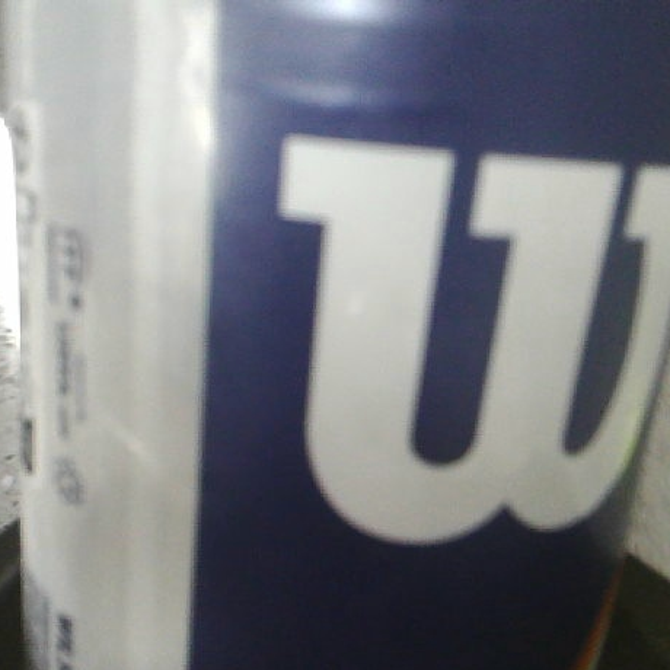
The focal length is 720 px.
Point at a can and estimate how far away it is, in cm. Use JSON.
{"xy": [357, 251], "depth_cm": 4.9}
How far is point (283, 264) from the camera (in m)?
0.049
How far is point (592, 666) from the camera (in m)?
0.066
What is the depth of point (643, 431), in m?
0.062
